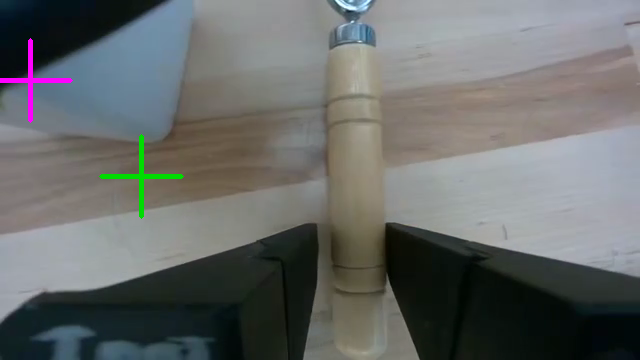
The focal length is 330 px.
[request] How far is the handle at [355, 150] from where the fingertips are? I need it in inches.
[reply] 1.2 inches
